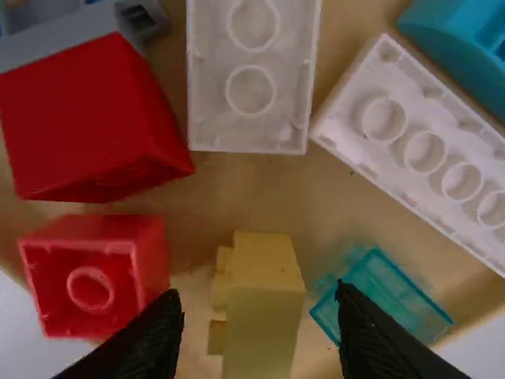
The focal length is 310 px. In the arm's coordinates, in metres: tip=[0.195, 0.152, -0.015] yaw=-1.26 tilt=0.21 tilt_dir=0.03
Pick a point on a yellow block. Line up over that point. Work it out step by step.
Yellow block: at (262, 316)
Spot straight below the gripper: (260, 304)
Offset right in the image: about -0.001 m
Offset up in the image: about 0.009 m (as if seen from straight overhead; perspective puts the point's pixel below the landing spot)
Image right, in the arm's axes = (cos(yaw), sin(yaw)) = (cos(-1.26), sin(-1.26)) = (0.306, -0.952)
Image up, in the arm's axes = (-sin(yaw), cos(yaw)) = (0.952, 0.306)
Move = offset right * image right + offset up * image up = -0.001 * (0.306, -0.952) + 0.009 * (0.952, 0.306) = (0.008, 0.004) m
Goal = tip + move = (0.195, 0.152) + (0.008, 0.004) = (0.203, 0.156) m
Distance to move = sqrt(0.008^2 + 0.004^2) = 0.009 m
Lined up to begin with (within 0.02 m)? 0.009 < 0.02, so yes
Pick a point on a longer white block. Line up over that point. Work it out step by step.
Longer white block: at (434, 150)
Spot straight below the gripper: (260, 304)
Offset right in the image: about 0.049 m
Offset up in the image: about 0.046 m
Image right, in the arm's axes = (cos(yaw), sin(yaw)) = (cos(-1.26), sin(-1.26)) = (0.306, -0.952)
Image up, in the arm's axes = (-sin(yaw), cos(yaw)) = (0.952, 0.306)
Move = offset right * image right + offset up * image up = 0.049 * (0.306, -0.952) + 0.046 * (0.952, 0.306) = (0.059, -0.033) m
Goal = tip + move = (0.195, 0.152) + (0.059, -0.033) = (0.254, 0.119) m
Distance to move = sqrt(0.059^2 + (-0.033)^2) = 0.068 m
Lined up to begin with (within 0.02 m)? 0.068 >= 0.02, so no
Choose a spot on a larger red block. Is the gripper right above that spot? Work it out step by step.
Larger red block: at (83, 119)
Spot straight below the gripper: (260, 304)
Offset right in the image: about -0.039 m
Offset up in the image: about 0.056 m
Image right, in the arm's axes = (cos(yaw), sin(yaw)) = (cos(-1.26), sin(-1.26)) = (0.306, -0.952)
Image up, in the arm's axes = (-sin(yaw), cos(yaw)) = (0.952, 0.306)
Move = offset right * image right + offset up * image up = -0.039 * (0.306, -0.952) + 0.056 * (0.952, 0.306) = (0.041, 0.054) m
Goal = tip + move = (0.195, 0.152) + (0.041, 0.054) = (0.236, 0.206) m
Distance to move = sqrt(0.041^2 + 0.054^2) = 0.068 m
Lined up (within 0.02 m)? 0.068 >= 0.02, so no
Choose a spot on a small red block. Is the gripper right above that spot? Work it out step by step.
Small red block: at (95, 272)
Spot straight below the gripper: (260, 304)
Offset right in the image: about -0.044 m
Offset up in the image: about 0.017 m
Image right, in the arm's axes = (cos(yaw), sin(yaw)) = (cos(-1.26), sin(-1.26)) = (0.306, -0.952)
Image up, in the arm's axes = (-sin(yaw), cos(yaw)) = (0.952, 0.306)
Move = offset right * image right + offset up * image up = -0.044 * (0.306, -0.952) + 0.017 * (0.952, 0.306) = (0.003, 0.047) m
Goal = tip + move = (0.195, 0.152) + (0.003, 0.047) = (0.198, 0.199) m
Distance to move = sqrt(0.003^2 + 0.047^2) = 0.047 m
Lined up (within 0.02 m)? 0.047 >= 0.02, so no
